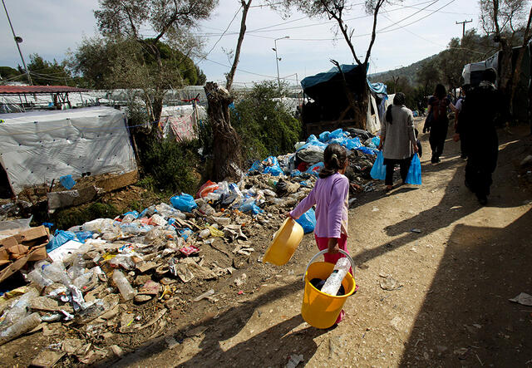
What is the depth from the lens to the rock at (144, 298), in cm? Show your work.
Opposite edges: (133, 298), (152, 299)
Real size across the line of sight ≈ 19.8 cm
Size in the image = sqrt((152 - 133)^2 + (299 - 298)^2) = 19 px
Focal length ≈ 280 px
Distance = focal length * real size / size in the image = 280 * 19.8 / 19 = 291.8 cm
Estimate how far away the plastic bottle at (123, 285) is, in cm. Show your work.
Opposite edges: (114, 269), (131, 299)
Real size across the line of sight ≈ 38.2 cm
Size in the image = sqrt((131 - 114)^2 + (299 - 269)^2) = 34 px
Distance = focal length * real size / size in the image = 280 * 38.2 / 34 = 314.6 cm
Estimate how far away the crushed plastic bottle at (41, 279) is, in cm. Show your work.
Opposite edges: (30, 271), (46, 287)
Real size across the line of sight ≈ 25.8 cm
Size in the image = sqrt((46 - 30)^2 + (287 - 271)^2) = 23 px
Distance = focal length * real size / size in the image = 280 * 25.8 / 23 = 314.1 cm
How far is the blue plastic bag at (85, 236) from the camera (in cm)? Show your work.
Opposite edges: (75, 233), (93, 233)
Real size across the line of sight ≈ 30.0 cm
Size in the image = 93 - 75 = 18 px
Distance = focal length * real size / size in the image = 280 * 30.0 / 18 = 466.7 cm
